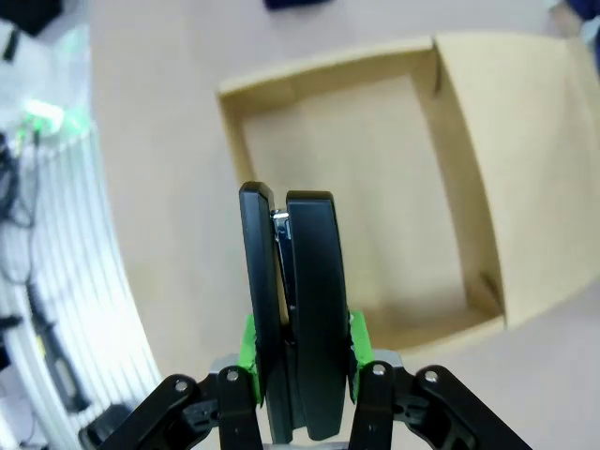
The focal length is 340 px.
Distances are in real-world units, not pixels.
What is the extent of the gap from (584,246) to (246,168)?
318mm

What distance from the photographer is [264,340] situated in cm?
12.2

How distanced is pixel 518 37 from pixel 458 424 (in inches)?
12.50

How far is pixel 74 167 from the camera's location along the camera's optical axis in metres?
0.496

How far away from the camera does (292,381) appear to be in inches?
5.07

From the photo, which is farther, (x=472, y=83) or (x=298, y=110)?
(x=298, y=110)

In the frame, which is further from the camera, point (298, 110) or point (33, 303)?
point (33, 303)

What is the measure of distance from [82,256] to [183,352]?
0.306 m

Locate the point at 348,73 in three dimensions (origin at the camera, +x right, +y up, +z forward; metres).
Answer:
(0.041, 0.139, 0.273)

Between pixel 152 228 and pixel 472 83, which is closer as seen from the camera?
pixel 472 83

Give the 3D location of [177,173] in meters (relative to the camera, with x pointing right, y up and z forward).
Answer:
(-0.130, 0.063, 0.340)

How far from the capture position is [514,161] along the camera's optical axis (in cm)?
22.9

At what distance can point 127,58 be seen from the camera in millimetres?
345

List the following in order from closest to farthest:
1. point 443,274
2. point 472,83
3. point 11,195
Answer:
point 472,83 < point 443,274 < point 11,195

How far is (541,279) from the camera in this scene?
230 mm

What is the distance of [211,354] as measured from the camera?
1.115ft

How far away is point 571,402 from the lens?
0.302m

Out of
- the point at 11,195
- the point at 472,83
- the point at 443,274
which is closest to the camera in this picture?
the point at 472,83

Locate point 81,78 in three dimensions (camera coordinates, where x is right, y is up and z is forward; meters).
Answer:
(-0.394, 0.278, 0.477)

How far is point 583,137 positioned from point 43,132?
30.02 inches

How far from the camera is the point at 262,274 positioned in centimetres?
11.8

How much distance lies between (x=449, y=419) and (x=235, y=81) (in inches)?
9.92

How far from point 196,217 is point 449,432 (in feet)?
1.009
